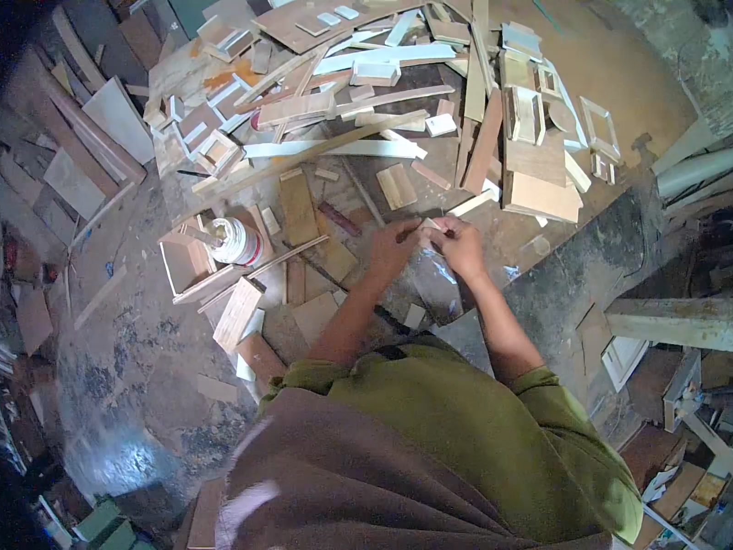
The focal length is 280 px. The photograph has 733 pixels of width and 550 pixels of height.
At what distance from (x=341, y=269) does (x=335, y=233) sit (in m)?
0.074

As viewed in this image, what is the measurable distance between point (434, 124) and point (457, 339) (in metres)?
1.208

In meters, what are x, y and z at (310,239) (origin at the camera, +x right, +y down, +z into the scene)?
(-0.113, -0.070, 0.554)

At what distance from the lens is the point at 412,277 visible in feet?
1.754

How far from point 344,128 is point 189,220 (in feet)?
1.346

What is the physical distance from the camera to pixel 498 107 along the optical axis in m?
0.499

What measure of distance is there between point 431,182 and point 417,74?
0.284 m

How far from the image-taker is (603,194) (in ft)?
1.768

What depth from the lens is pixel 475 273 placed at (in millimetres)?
391

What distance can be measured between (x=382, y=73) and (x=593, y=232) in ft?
6.002

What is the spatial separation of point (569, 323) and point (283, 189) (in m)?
1.812

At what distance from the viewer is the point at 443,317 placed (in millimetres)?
528

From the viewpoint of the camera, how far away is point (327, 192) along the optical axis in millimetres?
567

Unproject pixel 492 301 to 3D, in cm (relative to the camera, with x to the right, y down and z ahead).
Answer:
(18.2, 4.0, 37.8)

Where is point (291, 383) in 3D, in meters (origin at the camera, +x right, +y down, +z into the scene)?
(-0.105, 0.147, 0.355)

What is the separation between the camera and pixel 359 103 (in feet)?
1.698

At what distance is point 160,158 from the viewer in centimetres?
58.5

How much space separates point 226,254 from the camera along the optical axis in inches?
16.73
